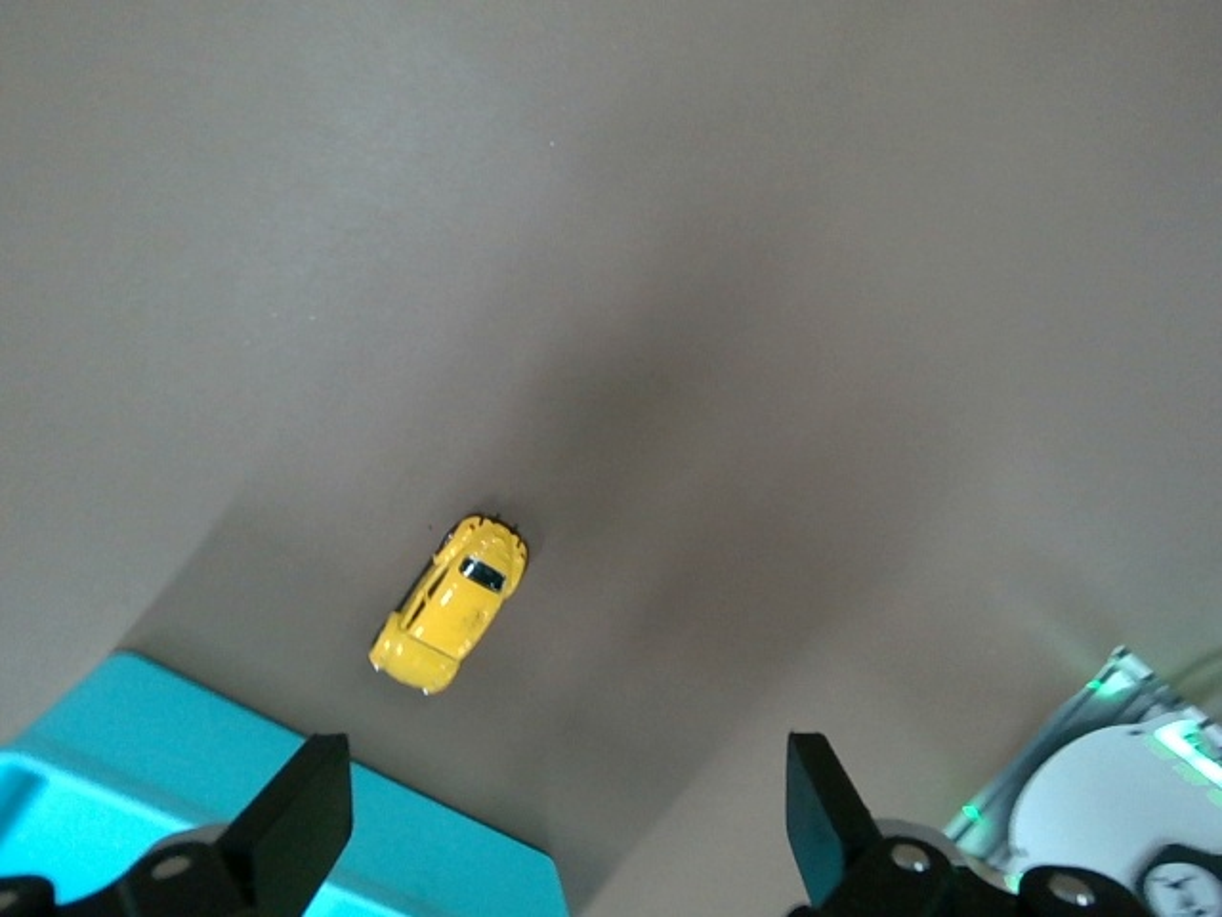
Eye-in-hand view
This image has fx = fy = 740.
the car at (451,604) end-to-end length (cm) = 11
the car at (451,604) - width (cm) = 5
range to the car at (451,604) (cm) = 39
